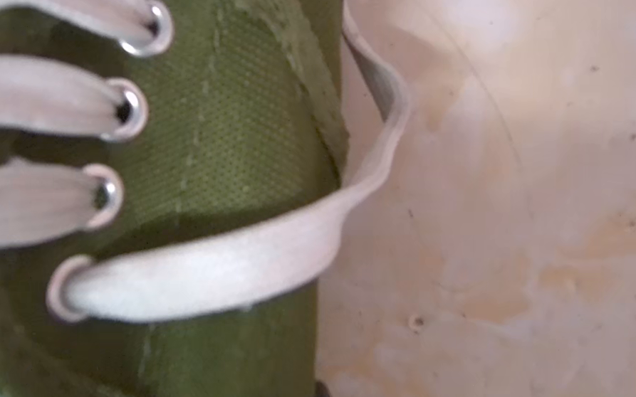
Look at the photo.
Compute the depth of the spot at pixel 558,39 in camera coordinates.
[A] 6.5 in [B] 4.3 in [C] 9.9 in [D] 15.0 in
B

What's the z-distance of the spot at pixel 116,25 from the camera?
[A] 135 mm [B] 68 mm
B

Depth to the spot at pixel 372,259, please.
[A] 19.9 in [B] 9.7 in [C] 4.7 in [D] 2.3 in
C

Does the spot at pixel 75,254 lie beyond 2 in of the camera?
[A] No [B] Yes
B

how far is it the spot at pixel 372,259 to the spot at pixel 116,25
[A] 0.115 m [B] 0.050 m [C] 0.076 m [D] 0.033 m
C

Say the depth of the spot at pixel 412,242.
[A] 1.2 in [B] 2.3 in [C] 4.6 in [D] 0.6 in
C

